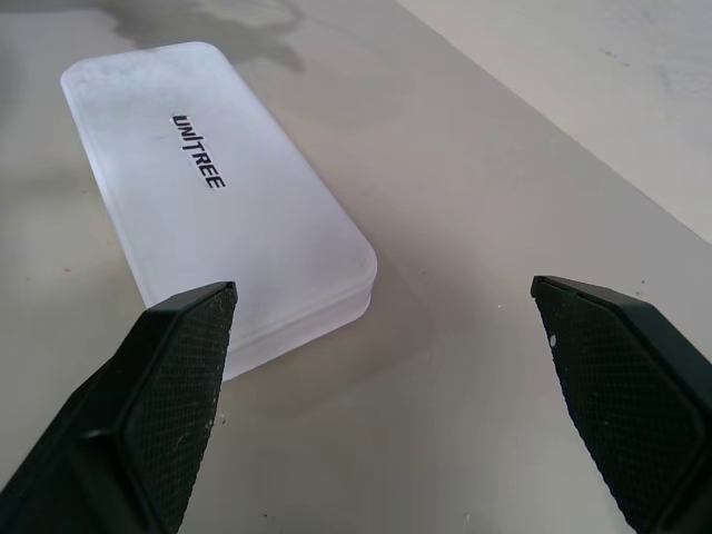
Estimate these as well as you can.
When the spot at (x=92, y=112) and the spot at (x=193, y=458) are compared by distance to the camera, the closer is the spot at (x=193, y=458).
The spot at (x=114, y=60) sits deeper in the scene than the spot at (x=160, y=483), by 6 inches.
The spot at (x=541, y=284) appears at a camera distance of 4 inches.
The z-distance from the camera to the spot at (x=663, y=56) is 16 inches.
